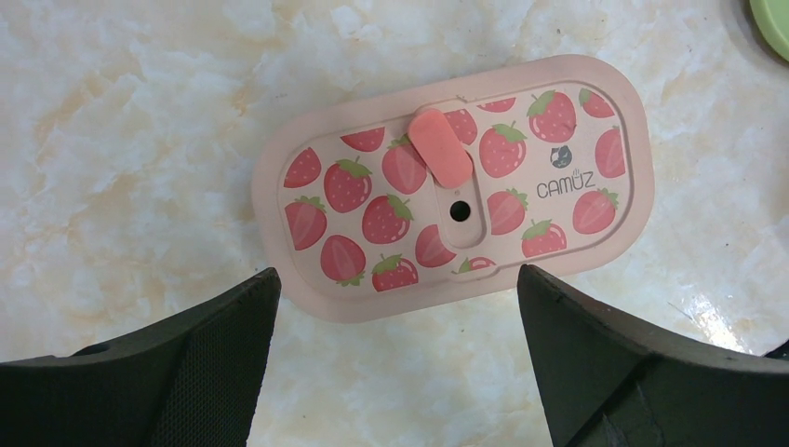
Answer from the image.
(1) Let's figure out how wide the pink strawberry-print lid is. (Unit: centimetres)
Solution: 10.0
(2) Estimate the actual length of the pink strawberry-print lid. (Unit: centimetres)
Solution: 18.6
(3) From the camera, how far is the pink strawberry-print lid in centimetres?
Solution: 18.6
